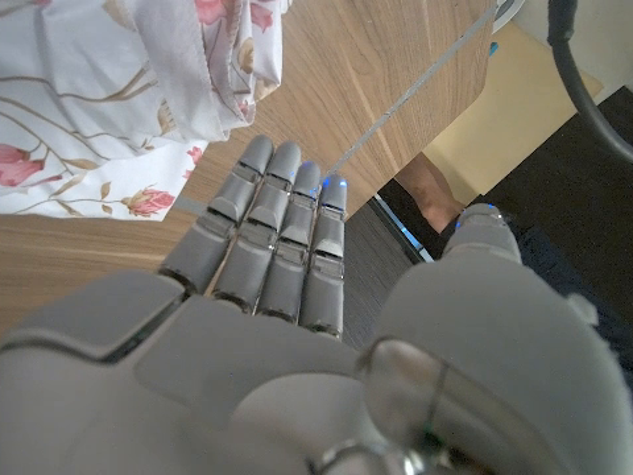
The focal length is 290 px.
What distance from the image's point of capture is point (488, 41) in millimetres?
511

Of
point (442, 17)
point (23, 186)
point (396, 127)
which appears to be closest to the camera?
point (23, 186)

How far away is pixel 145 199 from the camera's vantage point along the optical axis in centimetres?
28.2

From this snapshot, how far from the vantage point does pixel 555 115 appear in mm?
1599

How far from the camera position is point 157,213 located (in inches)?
11.93

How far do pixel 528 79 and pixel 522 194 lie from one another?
1.867ft

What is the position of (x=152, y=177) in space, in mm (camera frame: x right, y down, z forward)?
(-154, -52, 268)

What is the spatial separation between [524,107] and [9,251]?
2.08 metres

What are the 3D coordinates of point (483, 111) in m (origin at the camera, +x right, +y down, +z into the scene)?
(0.939, -0.657, 1.740)

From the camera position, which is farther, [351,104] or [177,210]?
[351,104]

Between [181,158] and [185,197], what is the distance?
0.314 feet

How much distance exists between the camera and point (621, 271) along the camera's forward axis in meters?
1.48

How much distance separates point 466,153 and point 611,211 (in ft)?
2.38

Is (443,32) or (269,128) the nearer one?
(269,128)

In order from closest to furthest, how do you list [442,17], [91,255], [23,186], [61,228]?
[23,186] < [61,228] < [91,255] < [442,17]

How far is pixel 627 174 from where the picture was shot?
5.214ft

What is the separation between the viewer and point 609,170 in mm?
1614

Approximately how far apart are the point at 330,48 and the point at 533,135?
174.0cm

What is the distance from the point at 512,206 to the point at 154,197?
187.7cm

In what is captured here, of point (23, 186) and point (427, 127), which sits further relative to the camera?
point (427, 127)

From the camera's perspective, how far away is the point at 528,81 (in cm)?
167.7

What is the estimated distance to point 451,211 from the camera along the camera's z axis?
1286 millimetres

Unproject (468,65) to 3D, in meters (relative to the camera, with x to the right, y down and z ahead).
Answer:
(0.259, -0.271, 0.526)
